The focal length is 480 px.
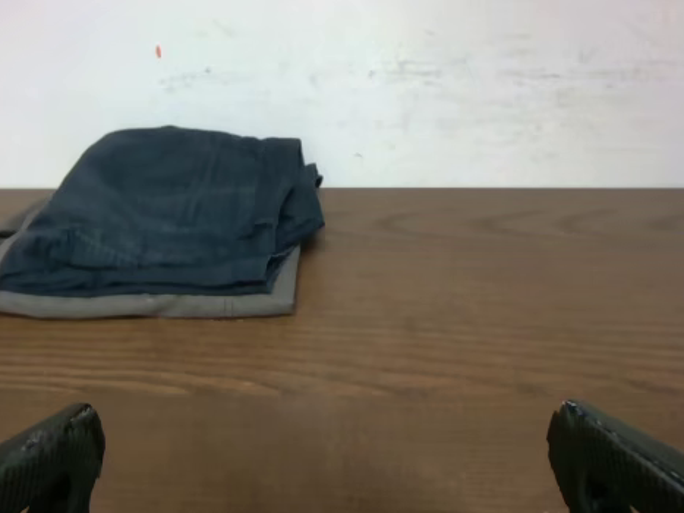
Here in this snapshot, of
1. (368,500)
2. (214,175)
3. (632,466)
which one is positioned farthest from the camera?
(214,175)

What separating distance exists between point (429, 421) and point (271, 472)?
104 millimetres

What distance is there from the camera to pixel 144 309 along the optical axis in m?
0.384

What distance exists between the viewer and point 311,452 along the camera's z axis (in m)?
0.283

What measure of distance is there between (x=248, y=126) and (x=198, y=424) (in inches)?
14.90

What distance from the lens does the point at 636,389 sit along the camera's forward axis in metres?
0.329

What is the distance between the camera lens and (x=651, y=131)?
58.0 centimetres

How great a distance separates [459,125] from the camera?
0.572m

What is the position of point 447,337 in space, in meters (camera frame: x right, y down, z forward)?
(0.081, 0.063, 0.372)

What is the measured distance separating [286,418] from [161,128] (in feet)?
1.296

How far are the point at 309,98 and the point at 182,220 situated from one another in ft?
0.695

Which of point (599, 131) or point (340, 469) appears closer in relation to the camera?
point (340, 469)

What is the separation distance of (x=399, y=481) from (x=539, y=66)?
0.475 metres

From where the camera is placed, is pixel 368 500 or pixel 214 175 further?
pixel 214 175

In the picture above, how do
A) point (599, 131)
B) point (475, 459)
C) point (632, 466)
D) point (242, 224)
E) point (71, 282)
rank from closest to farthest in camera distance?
point (632, 466)
point (475, 459)
point (71, 282)
point (242, 224)
point (599, 131)

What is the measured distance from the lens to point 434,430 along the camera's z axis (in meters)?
0.298

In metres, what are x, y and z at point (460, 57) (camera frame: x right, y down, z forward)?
(0.132, -0.221, 0.533)

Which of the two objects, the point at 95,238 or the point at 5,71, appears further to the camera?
the point at 5,71

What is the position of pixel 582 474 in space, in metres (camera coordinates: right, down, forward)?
(0.043, 0.039, 0.086)

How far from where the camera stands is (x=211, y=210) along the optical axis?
18.28 inches

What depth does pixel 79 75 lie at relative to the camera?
0.542 m

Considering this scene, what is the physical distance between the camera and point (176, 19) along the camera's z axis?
51.1 cm

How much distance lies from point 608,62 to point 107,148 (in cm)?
56.9
